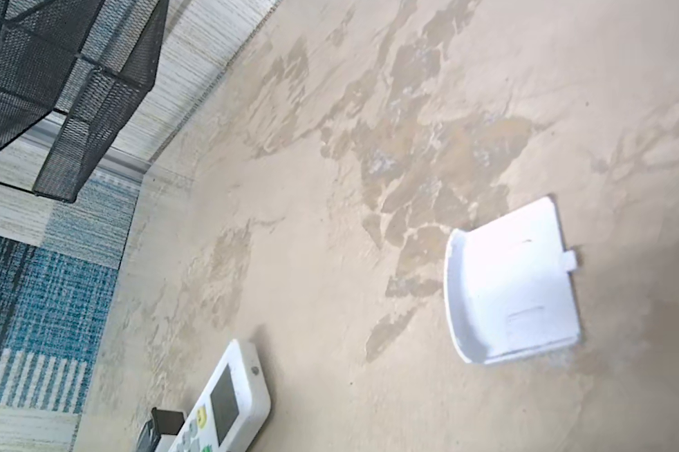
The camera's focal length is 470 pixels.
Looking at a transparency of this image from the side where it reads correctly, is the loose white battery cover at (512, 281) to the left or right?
right
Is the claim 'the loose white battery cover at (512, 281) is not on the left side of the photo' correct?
yes
